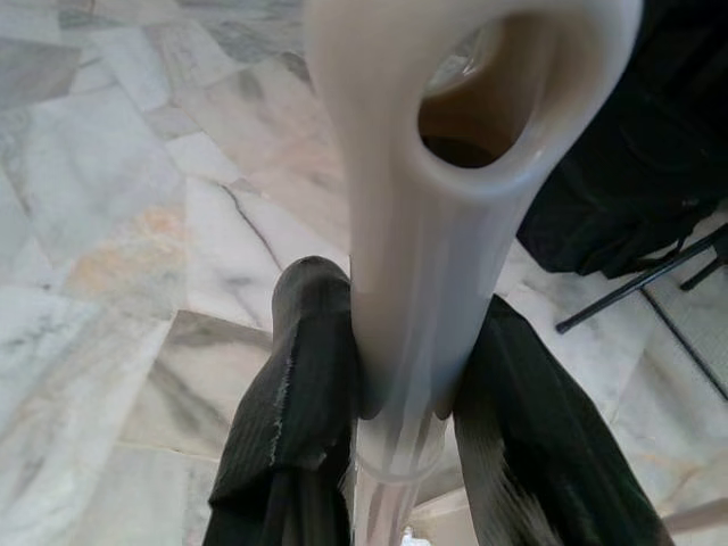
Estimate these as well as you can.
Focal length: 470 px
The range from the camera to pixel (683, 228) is 41.7 inches.
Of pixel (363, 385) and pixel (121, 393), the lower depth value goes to pixel (363, 385).
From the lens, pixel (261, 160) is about 42.5 inches away.
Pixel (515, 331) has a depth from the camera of 2.7 inches.
